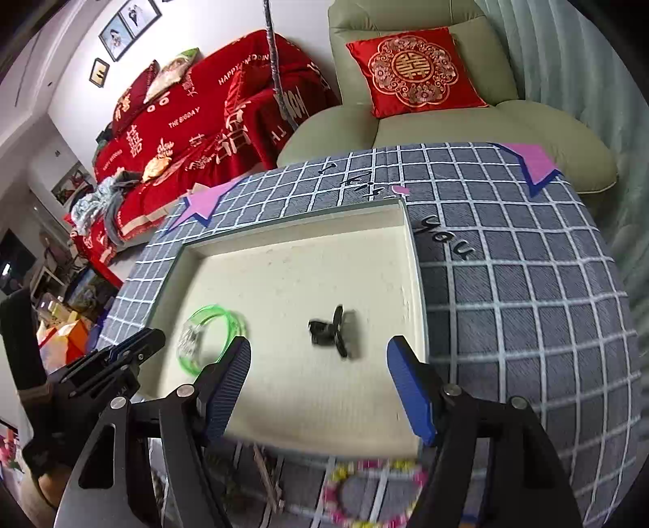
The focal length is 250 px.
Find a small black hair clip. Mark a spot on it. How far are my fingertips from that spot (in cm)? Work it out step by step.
Where the fingertips would meet: pixel (319, 346), depth ≈ 12.9 cm
Small black hair clip: pixel (331, 331), depth ≈ 18.6 cm
Forward = object depth - fingertip depth = 18.6 - 12.9 = 5.7 cm
Right of the fingertips ≈ 0.9 cm
Down from the fingertips ≈ 0.4 cm
Distance = sqrt(forward^2 + right^2 + down^2) = sqrt(5.7^2 + 0.9^2 + 0.4^2) = 5.8 cm
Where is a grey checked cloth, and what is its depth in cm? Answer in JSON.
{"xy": [527, 305], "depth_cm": 15.2}
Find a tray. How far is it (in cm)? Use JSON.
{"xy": [414, 276], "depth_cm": 18.6}
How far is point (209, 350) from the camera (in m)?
0.23
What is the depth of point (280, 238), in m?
0.28
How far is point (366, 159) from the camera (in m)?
0.34
